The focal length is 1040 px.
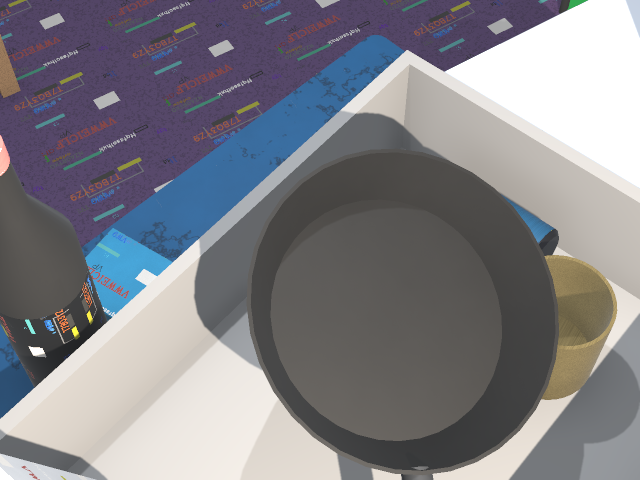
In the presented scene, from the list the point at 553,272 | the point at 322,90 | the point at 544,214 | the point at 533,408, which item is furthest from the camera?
the point at 322,90

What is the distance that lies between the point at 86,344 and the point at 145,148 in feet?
4.408

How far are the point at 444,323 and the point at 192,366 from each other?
0.228 meters

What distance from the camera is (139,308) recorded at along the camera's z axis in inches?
31.13

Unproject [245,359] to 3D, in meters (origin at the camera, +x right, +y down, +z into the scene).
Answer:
(-0.064, 0.103, 0.897)

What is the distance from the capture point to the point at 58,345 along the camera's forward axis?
78.9 cm

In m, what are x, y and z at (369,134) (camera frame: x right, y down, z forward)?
(0.045, -0.095, 0.945)

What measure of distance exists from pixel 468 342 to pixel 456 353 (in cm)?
1.4

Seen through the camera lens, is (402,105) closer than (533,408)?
No

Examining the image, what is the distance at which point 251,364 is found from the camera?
0.894 meters

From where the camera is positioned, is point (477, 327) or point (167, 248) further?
point (167, 248)

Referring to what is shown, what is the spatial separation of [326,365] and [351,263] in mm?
81

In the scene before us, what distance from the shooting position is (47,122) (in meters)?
2.119

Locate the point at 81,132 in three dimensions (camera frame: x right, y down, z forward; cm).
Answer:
(-48.0, -21.7, 210.4)

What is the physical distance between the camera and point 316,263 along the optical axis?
0.786 m

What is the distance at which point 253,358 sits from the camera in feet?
2.945

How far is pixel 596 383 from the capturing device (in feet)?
2.896

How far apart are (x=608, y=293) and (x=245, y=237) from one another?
0.971 feet

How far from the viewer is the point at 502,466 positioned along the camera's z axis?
2.764 ft

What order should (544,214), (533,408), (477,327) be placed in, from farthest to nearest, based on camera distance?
(544,214) > (477,327) > (533,408)

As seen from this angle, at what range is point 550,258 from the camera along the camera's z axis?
845 millimetres

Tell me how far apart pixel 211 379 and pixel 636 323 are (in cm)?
37.3
